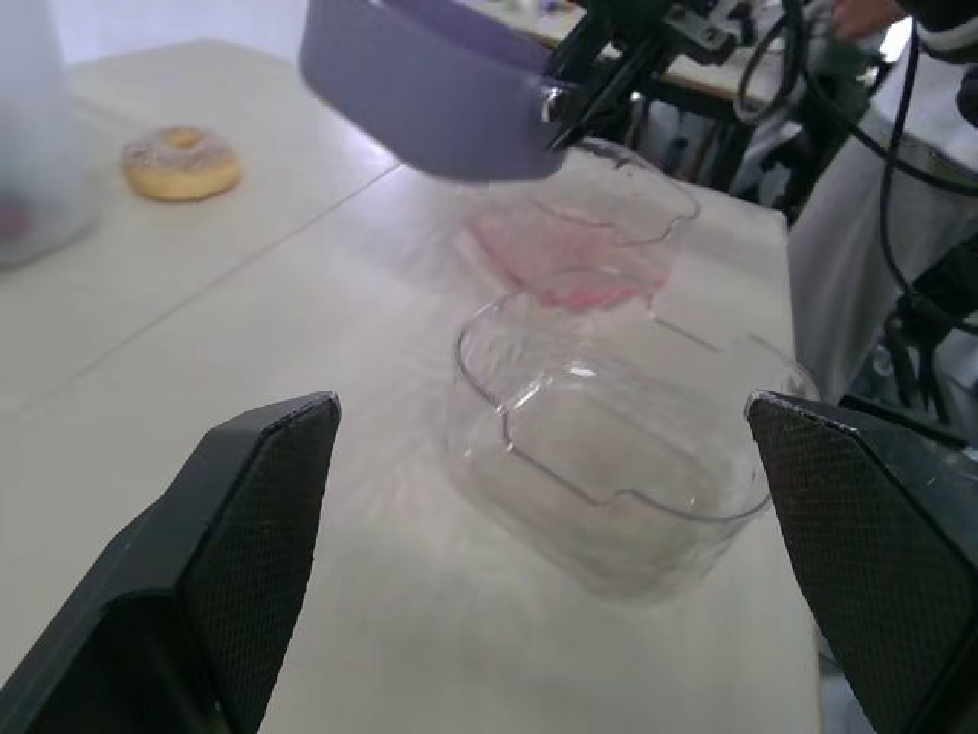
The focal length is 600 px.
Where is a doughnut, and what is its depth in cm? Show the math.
Position in the image: (181, 162)
Edge pixels: (126, 178), (234, 150)
Apparent span = √((234 − 126)² + (178 − 150)²) = 112 px
Actual span ≈ 8.5 cm
Depth = focal length × actual span ÷ apparent span = 600 × 8.5 ÷ 112 = 45.5 cm
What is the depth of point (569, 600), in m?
0.263
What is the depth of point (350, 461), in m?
0.300
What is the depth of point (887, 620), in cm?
6.7
